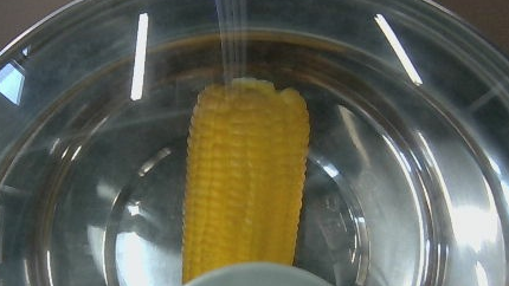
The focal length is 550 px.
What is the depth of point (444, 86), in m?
0.19
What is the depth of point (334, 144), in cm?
26.4
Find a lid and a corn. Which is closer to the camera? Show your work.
Lid: pixel (446, 214), depth: about 24.0 cm
Corn: pixel (250, 128), depth: about 21.4 cm
Compare the depths: 21.4 < 24.0
Closer: corn
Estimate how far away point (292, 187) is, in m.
0.22
